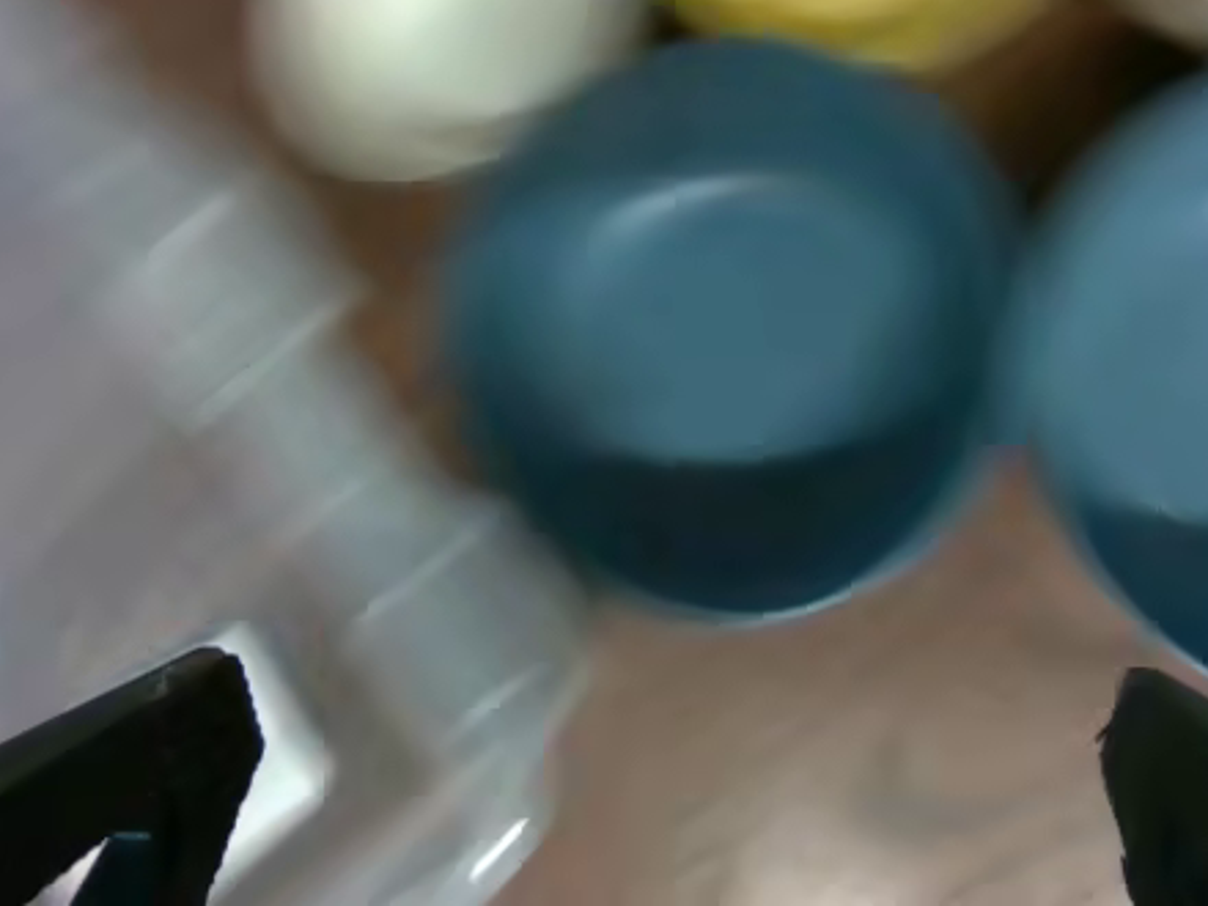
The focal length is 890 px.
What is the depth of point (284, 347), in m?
0.340
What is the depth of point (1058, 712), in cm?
28.1
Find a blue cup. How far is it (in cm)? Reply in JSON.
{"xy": [739, 234], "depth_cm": 30.5}
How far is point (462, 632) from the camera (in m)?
0.322
